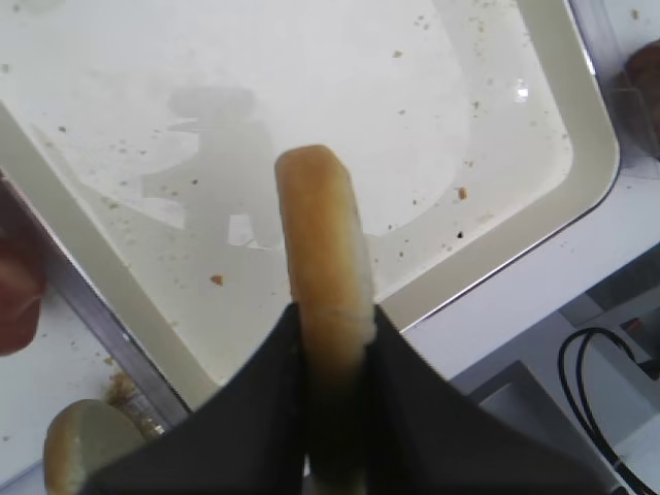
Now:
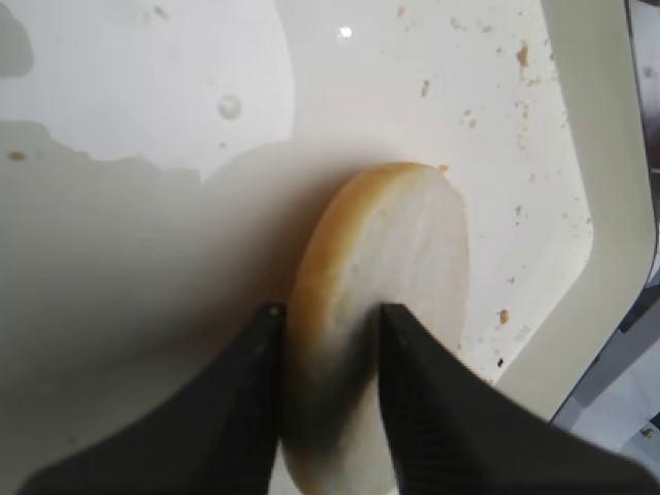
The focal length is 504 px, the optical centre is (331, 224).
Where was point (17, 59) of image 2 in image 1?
out of view
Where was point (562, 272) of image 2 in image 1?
[534, 177]
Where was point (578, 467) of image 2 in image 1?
on the gripper
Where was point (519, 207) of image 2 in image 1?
[476, 103]
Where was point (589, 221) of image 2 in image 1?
[565, 136]
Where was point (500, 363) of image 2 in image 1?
[460, 235]
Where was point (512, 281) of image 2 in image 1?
[471, 164]
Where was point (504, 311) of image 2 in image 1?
[463, 189]
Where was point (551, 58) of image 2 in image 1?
out of view
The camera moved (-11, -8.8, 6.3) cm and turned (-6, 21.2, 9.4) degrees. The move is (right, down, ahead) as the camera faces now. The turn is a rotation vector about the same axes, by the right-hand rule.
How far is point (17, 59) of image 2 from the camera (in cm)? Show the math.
Same point in image 1: out of view, so can't triangulate
Estimated depth: about 9.4 cm
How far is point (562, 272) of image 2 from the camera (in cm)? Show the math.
Same point in image 1: (534, 177)
Lens distortion: small
Without the rotation = (534, 177) rotated by (6, -21.2, -9.4) degrees = (326, 112)
Shift in x = 326 - 562 = -236 px
Pixels from centre = 326 - 331 = -5 px
Depth = (focal length * move right - pixels from centre * move ahead) / shift = (504 * (-11) - (-5) * 6.3) / (-236) = (-5544 - (-31.5)) / (-236) = -5512.5 / (-236) = 23.4 cm
